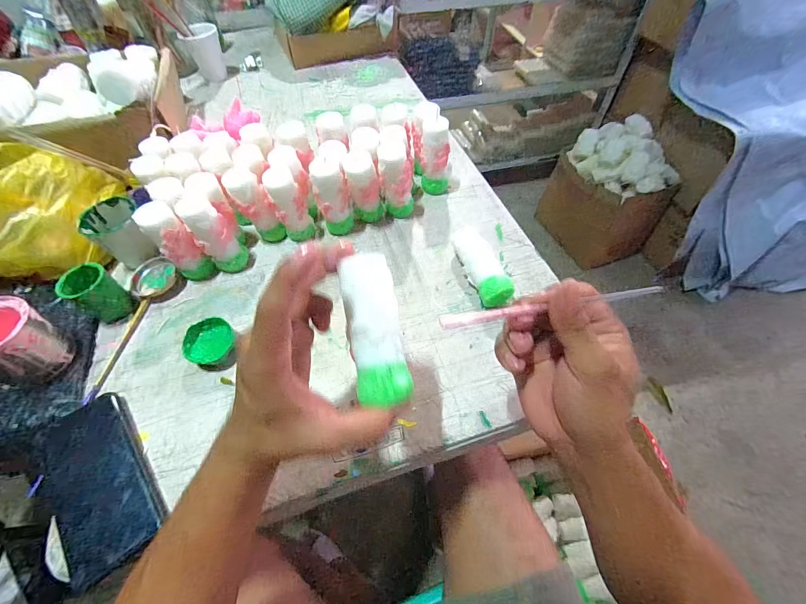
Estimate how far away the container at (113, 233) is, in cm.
47.9
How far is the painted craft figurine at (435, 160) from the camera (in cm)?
54.0
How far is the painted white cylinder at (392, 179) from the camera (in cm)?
50.6
